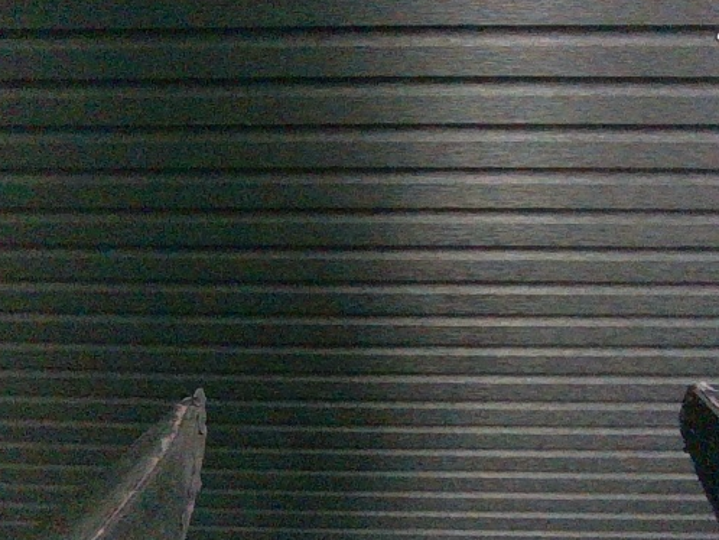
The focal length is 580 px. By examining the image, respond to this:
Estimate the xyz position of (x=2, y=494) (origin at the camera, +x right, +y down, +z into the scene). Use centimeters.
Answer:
(-25.2, 15.9, 41.6)

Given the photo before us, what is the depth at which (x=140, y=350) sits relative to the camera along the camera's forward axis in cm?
36.9

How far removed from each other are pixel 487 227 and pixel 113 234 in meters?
0.203

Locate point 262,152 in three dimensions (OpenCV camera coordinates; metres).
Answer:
(-0.048, -0.058, 0.291)

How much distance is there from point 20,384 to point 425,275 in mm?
268

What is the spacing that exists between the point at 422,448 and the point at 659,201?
21.1 centimetres

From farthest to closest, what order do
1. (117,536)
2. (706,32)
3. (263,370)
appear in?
(263,370) → (706,32) → (117,536)

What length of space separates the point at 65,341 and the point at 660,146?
1.163 feet

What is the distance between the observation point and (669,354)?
33.9cm

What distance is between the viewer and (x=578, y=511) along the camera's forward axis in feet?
1.326

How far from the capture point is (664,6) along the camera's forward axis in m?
0.251

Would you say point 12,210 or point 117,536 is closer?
point 117,536

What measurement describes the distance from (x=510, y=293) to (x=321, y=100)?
0.485ft

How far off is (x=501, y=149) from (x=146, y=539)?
24.7 centimetres

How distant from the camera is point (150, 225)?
1.044 feet

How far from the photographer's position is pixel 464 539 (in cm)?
41.9

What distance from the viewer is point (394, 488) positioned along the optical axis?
15.75 inches

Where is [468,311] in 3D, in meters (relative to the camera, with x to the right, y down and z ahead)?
(0.063, 0.024, 0.332)

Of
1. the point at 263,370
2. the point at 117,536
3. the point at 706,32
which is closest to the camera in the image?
the point at 117,536

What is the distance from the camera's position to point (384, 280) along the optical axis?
32.3 centimetres

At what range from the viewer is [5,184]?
307 millimetres

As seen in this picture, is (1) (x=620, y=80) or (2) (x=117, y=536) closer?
(2) (x=117, y=536)

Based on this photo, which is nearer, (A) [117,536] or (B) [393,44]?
(A) [117,536]
